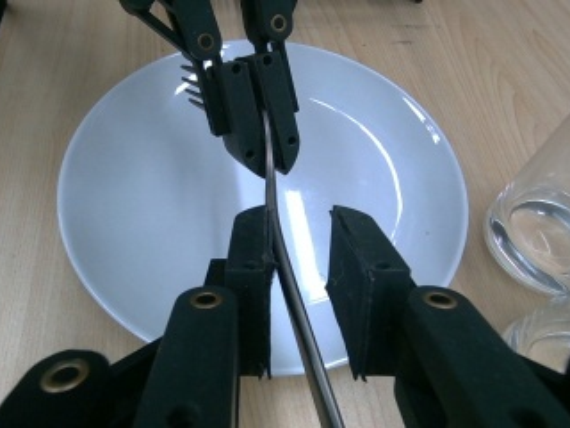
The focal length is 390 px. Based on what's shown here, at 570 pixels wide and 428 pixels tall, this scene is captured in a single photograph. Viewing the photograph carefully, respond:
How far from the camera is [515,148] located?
253 millimetres

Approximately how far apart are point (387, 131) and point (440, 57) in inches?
4.32

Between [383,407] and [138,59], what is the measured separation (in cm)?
25.9

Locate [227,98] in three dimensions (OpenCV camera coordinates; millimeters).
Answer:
(-19, -37, 125)

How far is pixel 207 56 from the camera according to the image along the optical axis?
0.12 meters

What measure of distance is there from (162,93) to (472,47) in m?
0.24

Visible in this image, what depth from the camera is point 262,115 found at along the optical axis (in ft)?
0.44

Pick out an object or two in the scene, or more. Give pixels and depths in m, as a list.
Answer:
- handle (282, 259): 0.092 m

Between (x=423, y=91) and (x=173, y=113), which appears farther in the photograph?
(x=423, y=91)

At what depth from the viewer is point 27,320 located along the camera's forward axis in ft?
0.55

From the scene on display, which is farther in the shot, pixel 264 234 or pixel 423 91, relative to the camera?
pixel 423 91

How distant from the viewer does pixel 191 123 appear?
0.742 ft

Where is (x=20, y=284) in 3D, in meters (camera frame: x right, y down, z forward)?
(-0.125, 0.033, 0.176)

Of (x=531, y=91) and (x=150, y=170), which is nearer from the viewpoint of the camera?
(x=150, y=170)

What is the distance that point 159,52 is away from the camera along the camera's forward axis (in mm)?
272

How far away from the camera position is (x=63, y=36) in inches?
10.74

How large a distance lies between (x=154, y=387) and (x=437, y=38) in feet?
1.10

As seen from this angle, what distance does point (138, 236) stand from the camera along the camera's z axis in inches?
7.29
